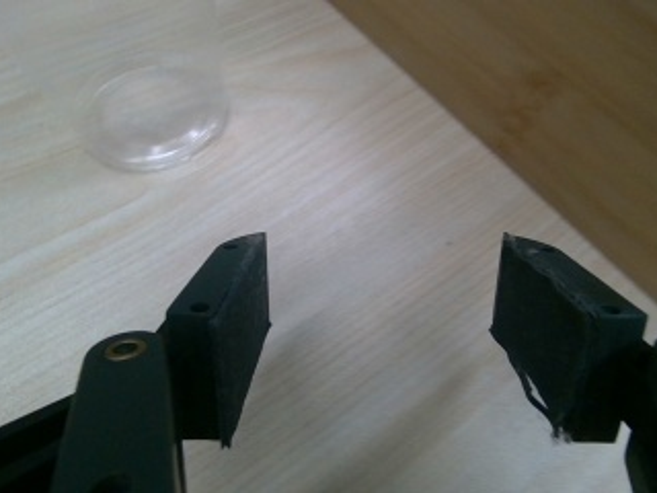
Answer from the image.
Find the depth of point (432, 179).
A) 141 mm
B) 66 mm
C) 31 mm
A)
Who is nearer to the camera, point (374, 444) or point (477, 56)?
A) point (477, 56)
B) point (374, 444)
B)
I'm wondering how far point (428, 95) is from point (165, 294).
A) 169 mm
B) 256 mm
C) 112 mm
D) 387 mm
C)
